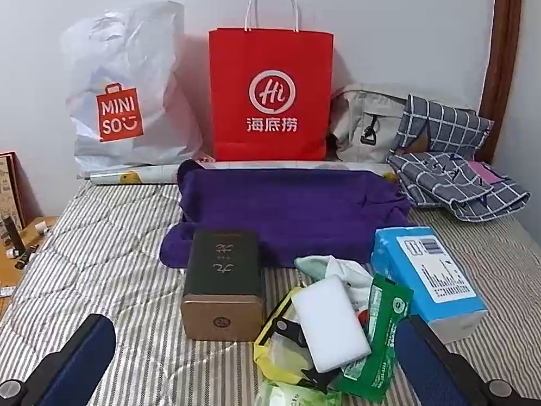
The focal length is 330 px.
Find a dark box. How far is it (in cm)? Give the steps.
Location: (225, 285)
Opposite edges: (184, 284), (264, 287)
Apparent size = √((264 - 184)² + (287 - 284)²) = 80 px
Actual size ≈ 8.1 cm
Distance from the camera = focal length × actual size / apparent size = 330 × 8.1 / 80 = 33.4 cm
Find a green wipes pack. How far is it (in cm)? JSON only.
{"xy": [378, 342], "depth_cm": 29.4}
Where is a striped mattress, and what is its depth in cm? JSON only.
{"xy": [131, 279], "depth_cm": 41.2}
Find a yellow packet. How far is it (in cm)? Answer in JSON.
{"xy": [275, 347], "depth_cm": 29.3}
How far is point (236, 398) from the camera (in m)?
0.289
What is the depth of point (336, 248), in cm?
42.7
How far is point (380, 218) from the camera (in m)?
0.513
